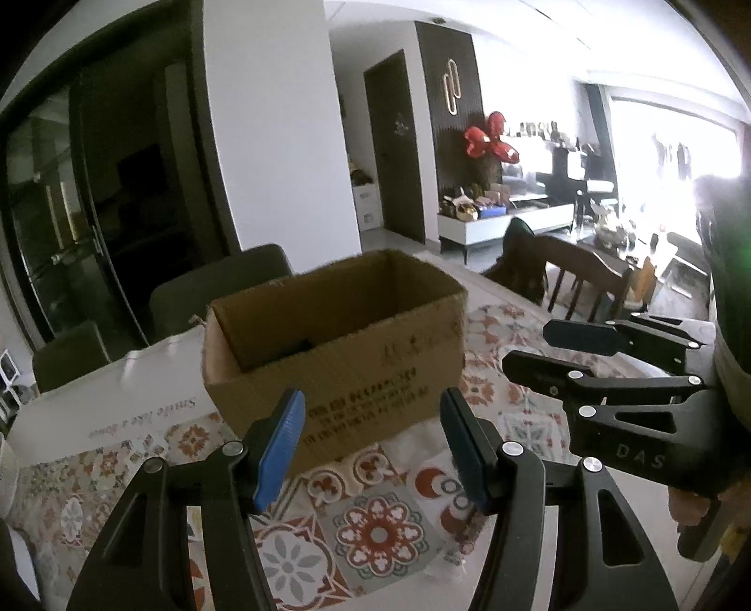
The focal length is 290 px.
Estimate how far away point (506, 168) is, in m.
2.483
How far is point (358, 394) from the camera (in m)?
0.242
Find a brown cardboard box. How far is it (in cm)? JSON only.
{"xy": [366, 332], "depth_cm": 21.4}
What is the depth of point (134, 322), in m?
1.197
